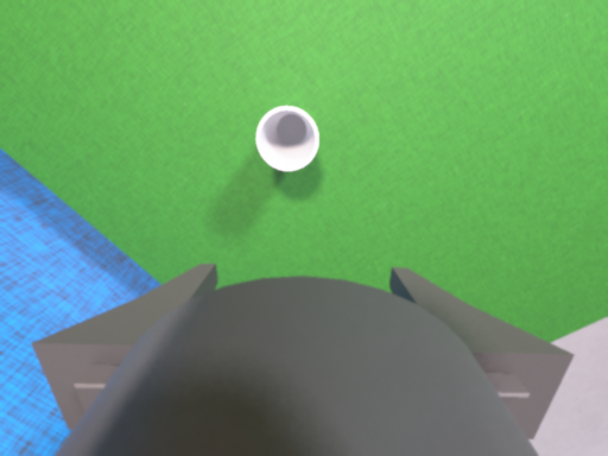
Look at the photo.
From the viewpoint of this photo, the cup at x=287, y=138 is 0.435 m away.
As the crow flies, the cup at x=287, y=138 to pixel x=372, y=121 is 0.125 m.
Between pixel x=372, y=121 and pixel x=540, y=277, the one lying at greater depth is pixel x=540, y=277.
The distance from the camera to pixel x=388, y=23 is 0.379 m.
From the viewpoint of this photo, pixel x=537, y=78 is 0.404 m away.
Pixel x=518, y=164 lies at roughly 0.453 m from the camera.
Measured in 3D, the distance from pixel x=557, y=310 to pixel x=518, y=164 is 0.323 m.
